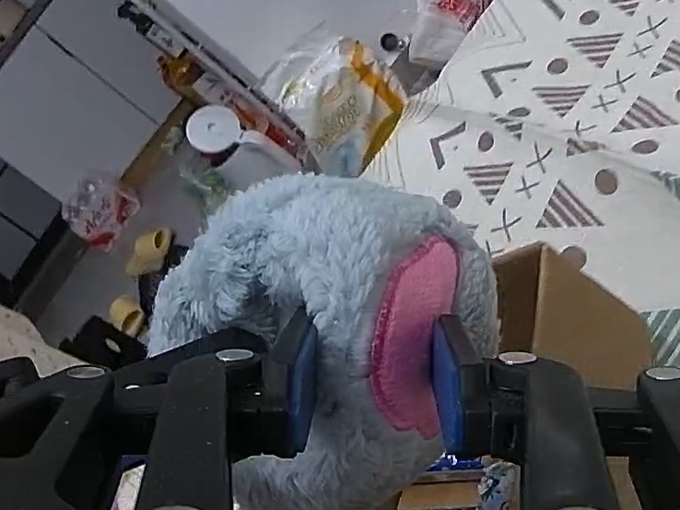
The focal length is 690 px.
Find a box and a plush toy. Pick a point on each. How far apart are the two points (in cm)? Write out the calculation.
Box: at (566, 315), depth ≈ 23.8 cm
Plush toy: at (376, 261), depth ≈ 13.1 cm
Difference across the image ≈ 7.8 cm
Depth difference = 23.8 - 13.1 = 10.7 cm
Total distance = sqrt(difference across the image^2 + depth difference^2) = sqrt(7.8^2 + 10.7^2) = 13.2 cm
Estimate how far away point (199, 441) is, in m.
0.07
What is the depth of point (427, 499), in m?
0.32
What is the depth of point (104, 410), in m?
0.08
